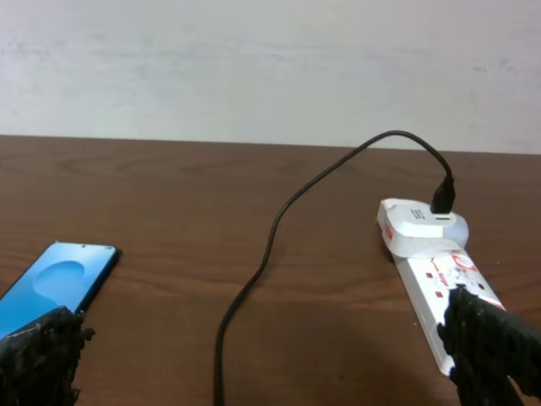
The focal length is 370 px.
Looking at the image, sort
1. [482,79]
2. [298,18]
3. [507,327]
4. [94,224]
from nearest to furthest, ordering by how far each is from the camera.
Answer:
1. [507,327]
2. [94,224]
3. [298,18]
4. [482,79]

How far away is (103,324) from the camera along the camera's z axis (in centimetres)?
29.3

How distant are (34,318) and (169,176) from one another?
269mm

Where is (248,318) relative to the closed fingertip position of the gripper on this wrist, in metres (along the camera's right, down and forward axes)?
(-0.013, 0.063, 0.212)

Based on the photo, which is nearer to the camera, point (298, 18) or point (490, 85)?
point (298, 18)

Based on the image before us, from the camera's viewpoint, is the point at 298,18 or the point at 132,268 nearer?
the point at 132,268

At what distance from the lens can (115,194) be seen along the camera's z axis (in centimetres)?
47.0

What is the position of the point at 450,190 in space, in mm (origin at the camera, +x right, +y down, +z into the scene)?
(164, -12, 344)

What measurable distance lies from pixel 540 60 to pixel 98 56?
66.0 centimetres

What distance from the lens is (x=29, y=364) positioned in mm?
71

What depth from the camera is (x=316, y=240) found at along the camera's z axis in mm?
402

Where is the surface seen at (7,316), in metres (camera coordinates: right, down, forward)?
(-0.215, 0.093, 0.285)

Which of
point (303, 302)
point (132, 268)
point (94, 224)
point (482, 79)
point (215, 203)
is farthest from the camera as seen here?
point (482, 79)

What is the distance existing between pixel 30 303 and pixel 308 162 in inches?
15.97

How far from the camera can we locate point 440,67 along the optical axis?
55.5 cm

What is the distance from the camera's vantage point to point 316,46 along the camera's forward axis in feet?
1.778

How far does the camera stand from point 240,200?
46.8 centimetres

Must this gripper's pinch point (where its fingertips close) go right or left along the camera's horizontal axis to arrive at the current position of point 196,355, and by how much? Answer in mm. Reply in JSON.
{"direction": "left", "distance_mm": 50}

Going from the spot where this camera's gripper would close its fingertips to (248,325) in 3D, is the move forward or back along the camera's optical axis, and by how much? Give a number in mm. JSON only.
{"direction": "forward", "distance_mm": 206}

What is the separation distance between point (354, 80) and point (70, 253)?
458 mm

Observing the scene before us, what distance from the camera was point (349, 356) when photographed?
28.0 cm

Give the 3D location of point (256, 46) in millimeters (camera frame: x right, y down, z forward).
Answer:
(-21, -232, 542)

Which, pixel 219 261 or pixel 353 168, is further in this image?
pixel 353 168

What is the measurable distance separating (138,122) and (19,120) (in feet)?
0.692

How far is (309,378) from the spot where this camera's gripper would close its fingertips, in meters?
0.195

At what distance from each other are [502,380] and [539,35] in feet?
2.049

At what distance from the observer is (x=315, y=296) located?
332 mm
